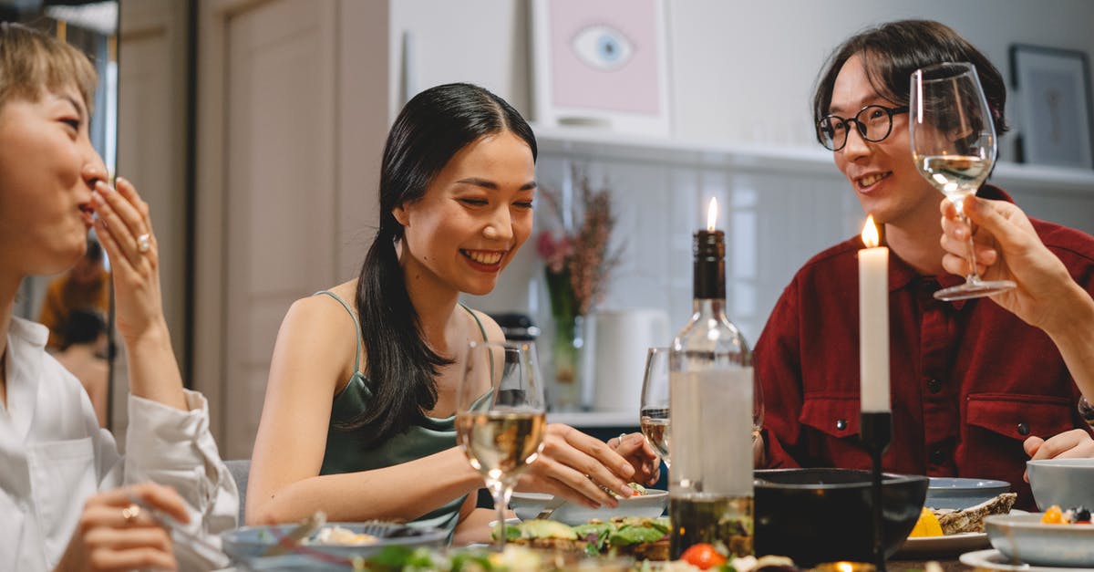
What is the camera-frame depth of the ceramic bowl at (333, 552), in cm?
84.4
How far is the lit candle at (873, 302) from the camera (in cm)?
88.2
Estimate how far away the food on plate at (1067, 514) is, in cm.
102.7
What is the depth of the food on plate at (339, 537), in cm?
91.4
